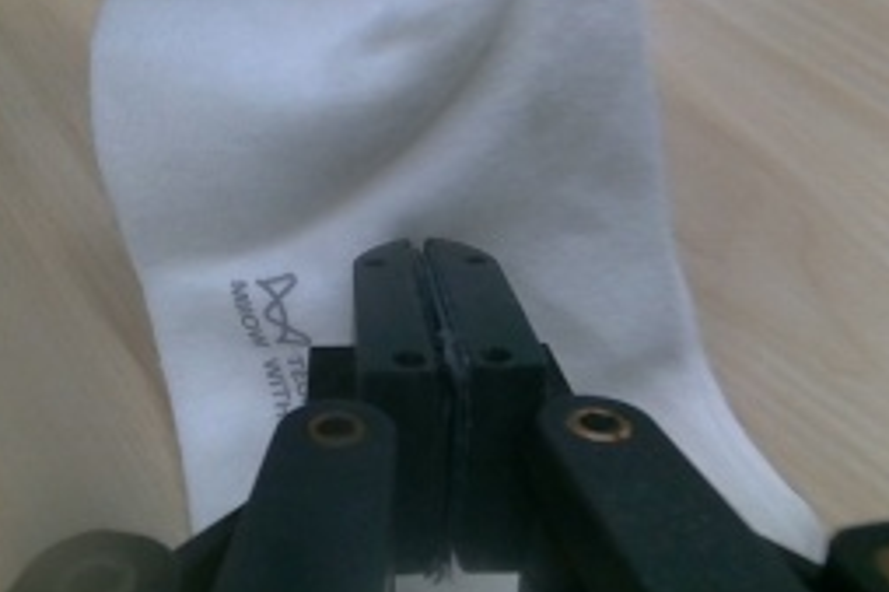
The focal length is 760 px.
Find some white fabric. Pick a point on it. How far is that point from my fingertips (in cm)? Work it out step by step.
Where the fingertips would meet: at (412, 303), depth ≈ 11.2 cm
White fabric: at (372, 82), depth ≈ 12.1 cm
Forward = object depth − fingertip depth = 12.1 − 11.2 = 0.9 cm
Right of the fingertips ≈ -0.6 cm
Down from the fingertips ≈ -3.5 cm
Distance = √(forward² + right² + down²) = √(0.9² + (-0.6)² + (-3.5)²) = 3.7 cm
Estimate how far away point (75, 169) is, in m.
0.16
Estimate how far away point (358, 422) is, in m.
0.07
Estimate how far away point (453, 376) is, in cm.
7.6
